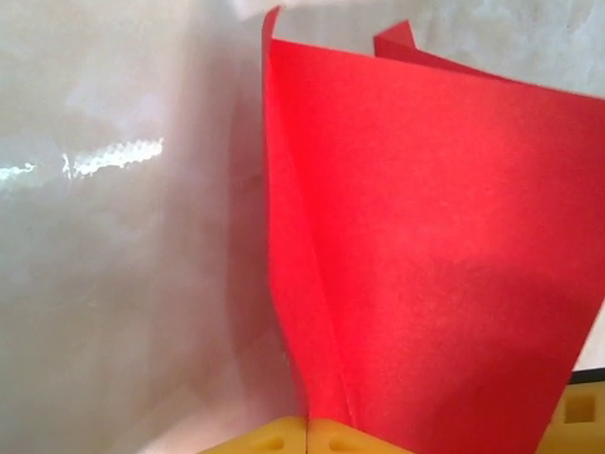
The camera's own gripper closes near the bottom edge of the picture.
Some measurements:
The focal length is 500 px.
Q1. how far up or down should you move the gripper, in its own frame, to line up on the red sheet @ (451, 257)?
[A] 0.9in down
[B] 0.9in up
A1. B

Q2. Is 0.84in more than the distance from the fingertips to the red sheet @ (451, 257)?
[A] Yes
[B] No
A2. B

